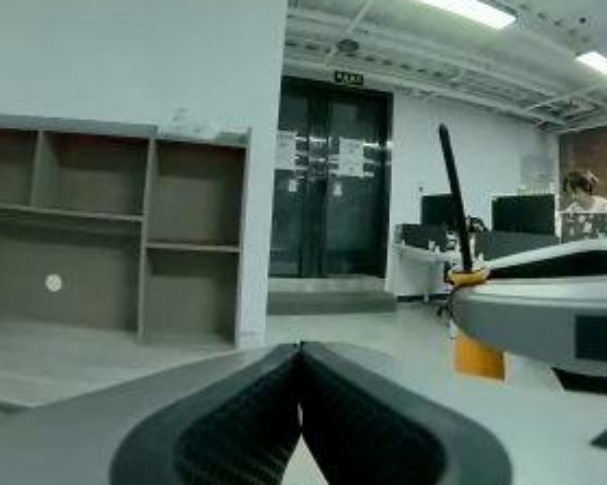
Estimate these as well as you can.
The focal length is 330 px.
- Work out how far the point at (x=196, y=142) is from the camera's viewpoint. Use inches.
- 31.0 in
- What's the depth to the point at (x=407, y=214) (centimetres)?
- 403.0 cm
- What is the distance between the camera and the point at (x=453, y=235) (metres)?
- 3.065 m
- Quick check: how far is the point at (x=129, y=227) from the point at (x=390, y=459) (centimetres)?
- 96.2 cm
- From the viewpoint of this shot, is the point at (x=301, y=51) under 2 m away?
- no
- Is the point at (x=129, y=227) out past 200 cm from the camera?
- no
